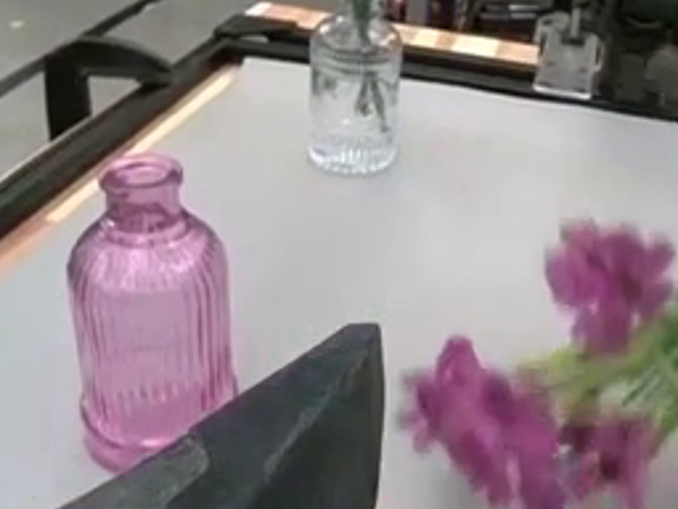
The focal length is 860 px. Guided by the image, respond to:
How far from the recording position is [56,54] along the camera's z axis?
2.294 ft

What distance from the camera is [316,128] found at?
620 mm

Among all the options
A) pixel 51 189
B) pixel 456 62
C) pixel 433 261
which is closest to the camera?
pixel 433 261

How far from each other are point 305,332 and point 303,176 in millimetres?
176

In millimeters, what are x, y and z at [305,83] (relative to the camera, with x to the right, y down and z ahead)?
(-26, -148, 750)

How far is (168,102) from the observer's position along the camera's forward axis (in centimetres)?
69.5

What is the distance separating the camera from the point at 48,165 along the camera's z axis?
58.7 centimetres

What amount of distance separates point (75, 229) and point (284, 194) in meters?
0.130

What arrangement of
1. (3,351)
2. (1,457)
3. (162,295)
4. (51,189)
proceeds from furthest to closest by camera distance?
(51,189) > (3,351) > (1,457) > (162,295)

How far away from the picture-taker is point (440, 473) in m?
0.382

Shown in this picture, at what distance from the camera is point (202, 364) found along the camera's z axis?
1.204 feet

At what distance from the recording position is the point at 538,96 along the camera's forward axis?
2.423 feet

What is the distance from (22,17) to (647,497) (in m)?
3.513

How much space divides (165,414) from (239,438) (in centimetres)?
30.0

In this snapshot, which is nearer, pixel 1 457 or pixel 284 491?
pixel 284 491

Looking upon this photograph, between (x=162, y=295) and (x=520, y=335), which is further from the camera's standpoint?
(x=520, y=335)

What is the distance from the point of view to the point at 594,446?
33.2cm

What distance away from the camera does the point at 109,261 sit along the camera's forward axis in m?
0.338

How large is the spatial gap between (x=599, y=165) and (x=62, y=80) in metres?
0.425

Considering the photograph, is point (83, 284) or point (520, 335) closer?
point (83, 284)

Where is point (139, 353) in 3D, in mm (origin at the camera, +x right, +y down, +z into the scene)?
(-75, 38, 349)

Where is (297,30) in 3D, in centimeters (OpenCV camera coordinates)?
(-3.6, -21.3, 82.3)

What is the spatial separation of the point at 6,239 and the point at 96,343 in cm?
21.1
